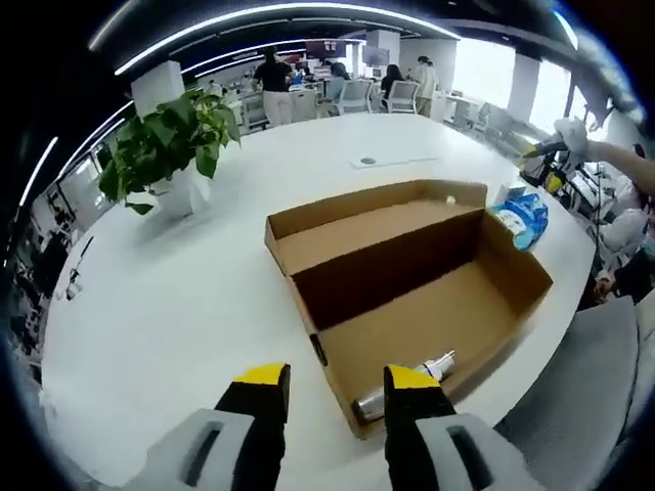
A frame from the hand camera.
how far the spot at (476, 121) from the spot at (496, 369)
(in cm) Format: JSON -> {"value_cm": 444.0}
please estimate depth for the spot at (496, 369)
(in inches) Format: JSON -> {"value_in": 7.9}
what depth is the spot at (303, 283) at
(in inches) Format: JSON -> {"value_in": 8.3}
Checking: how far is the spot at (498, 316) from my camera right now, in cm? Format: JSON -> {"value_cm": 24.6}
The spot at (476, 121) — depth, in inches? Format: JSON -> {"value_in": 105.4}
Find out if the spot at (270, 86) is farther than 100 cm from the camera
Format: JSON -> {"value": true}
